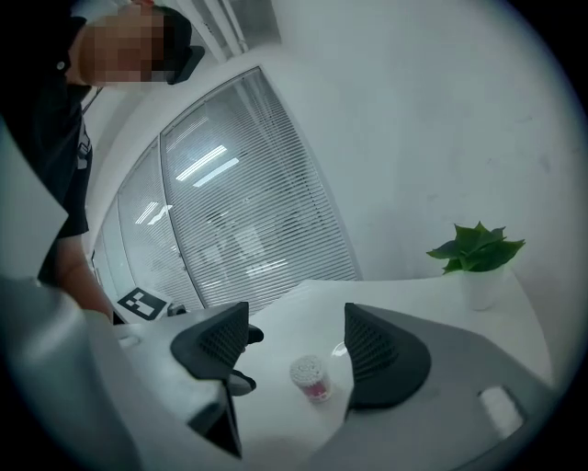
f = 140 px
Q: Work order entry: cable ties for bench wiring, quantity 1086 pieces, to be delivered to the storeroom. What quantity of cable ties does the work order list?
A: 1086 pieces
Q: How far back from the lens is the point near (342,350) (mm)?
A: 246
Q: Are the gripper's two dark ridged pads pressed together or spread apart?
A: The two pads are spread apart.
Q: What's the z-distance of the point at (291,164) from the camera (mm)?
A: 752
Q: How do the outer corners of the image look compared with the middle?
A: The corners are dark, while the middle is brighter.
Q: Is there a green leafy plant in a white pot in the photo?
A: Yes, there is.
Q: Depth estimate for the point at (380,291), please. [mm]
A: 383
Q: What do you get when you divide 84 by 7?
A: Dividing 84 by 7 gives 12.
